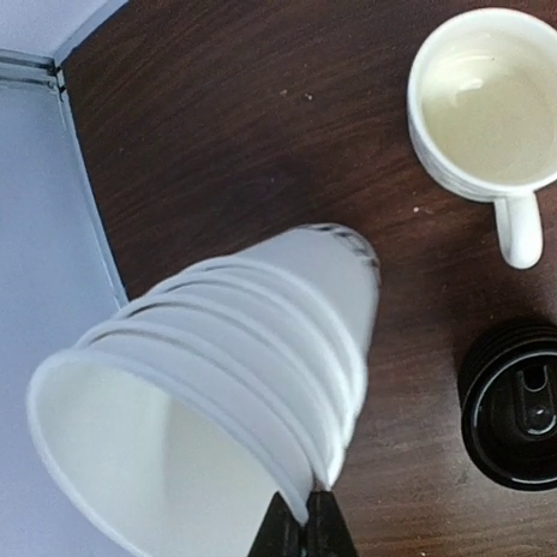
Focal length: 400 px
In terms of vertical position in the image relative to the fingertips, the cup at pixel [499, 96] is further up.
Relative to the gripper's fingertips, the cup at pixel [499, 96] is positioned 12.7cm right, 11.7cm up and 19.0cm forward.
